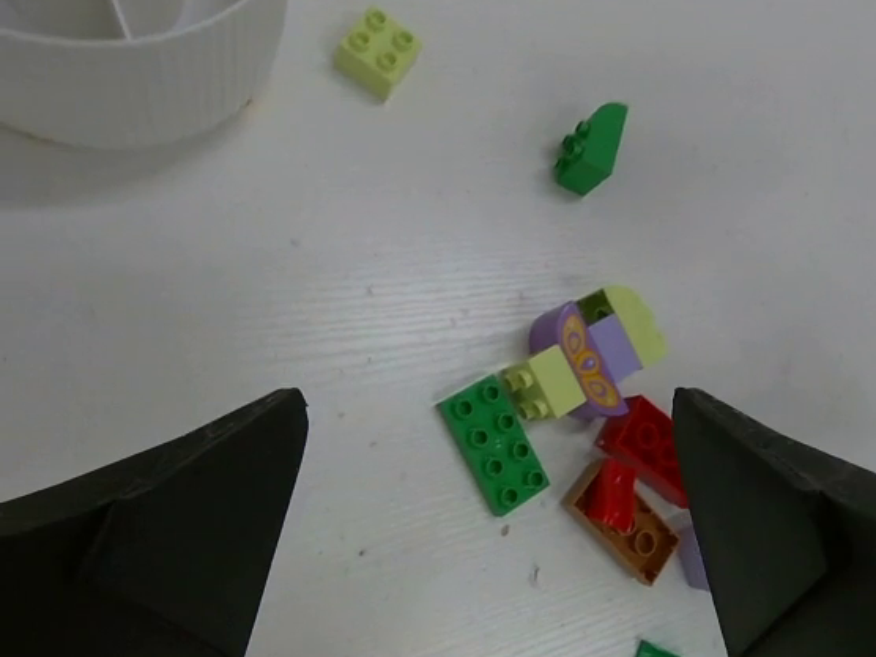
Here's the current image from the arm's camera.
Q1. Horizontally speaking, is the lilac brick seen at (607, 333) between the pale yellow-green lego seen at (375, 54) and the right edge of the image?
A1. yes

Q2. Suppose you trimmed away the right half of the picture. Would most of the round white divided container seen at (134, 46) remain?
A2. yes

